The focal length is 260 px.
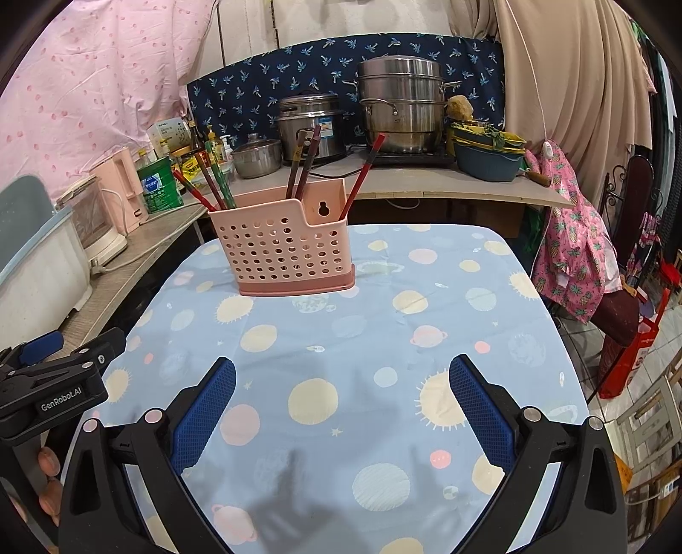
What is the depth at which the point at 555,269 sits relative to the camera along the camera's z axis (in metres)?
0.675

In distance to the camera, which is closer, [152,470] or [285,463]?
[152,470]

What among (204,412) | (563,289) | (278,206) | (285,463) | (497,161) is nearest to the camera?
(204,412)

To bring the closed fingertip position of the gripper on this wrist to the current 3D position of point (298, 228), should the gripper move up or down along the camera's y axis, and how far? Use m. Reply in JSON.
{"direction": "up", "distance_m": 0.109}

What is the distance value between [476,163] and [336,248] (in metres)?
0.569

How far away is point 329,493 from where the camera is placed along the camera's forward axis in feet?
0.580

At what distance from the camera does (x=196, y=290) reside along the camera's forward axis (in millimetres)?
427

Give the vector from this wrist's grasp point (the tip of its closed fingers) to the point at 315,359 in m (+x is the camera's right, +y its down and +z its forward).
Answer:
(-0.032, 0.047, 0.163)

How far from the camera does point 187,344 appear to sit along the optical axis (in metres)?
0.327

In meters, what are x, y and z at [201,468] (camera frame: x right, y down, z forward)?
(-0.144, 0.186, 0.192)

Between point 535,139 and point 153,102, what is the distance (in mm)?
1610

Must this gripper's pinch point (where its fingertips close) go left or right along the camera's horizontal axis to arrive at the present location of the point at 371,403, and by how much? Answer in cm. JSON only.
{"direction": "right", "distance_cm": 2.7}

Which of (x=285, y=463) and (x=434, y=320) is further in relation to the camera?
(x=434, y=320)

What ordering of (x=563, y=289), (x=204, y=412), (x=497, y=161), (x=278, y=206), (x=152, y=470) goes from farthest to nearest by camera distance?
1. (x=563, y=289)
2. (x=497, y=161)
3. (x=278, y=206)
4. (x=204, y=412)
5. (x=152, y=470)

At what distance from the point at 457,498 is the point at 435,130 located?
87.8 cm

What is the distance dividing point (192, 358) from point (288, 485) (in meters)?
0.214

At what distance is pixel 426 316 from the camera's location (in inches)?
12.62

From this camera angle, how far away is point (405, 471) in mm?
185

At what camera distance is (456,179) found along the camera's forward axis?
65.3 cm

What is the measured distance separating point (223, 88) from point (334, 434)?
1.341 m

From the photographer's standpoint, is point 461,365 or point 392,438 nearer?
point 461,365

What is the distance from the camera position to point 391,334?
30.8 centimetres

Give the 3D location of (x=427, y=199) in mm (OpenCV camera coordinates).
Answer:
(234, -240, 676)

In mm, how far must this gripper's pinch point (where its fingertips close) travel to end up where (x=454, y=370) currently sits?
54

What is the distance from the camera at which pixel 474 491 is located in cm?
15.4

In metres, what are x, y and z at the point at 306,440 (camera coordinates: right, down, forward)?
(-0.035, 0.146, 0.219)

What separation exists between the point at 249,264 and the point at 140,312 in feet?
1.373
